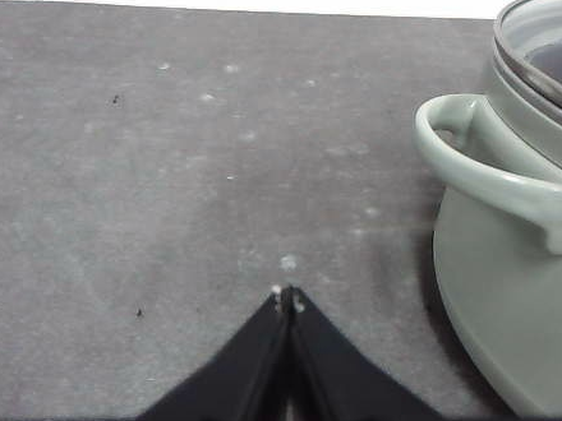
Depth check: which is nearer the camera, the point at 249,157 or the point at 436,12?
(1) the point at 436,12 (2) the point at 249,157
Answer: 2
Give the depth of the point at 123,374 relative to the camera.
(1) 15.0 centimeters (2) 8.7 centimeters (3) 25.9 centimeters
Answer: 3
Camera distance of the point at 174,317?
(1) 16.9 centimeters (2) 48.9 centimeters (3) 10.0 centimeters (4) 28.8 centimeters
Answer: 4
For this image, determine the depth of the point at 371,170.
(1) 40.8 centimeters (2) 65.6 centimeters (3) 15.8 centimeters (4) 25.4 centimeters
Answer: 1
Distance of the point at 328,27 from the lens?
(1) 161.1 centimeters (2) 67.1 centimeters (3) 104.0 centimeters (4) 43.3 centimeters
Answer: 2
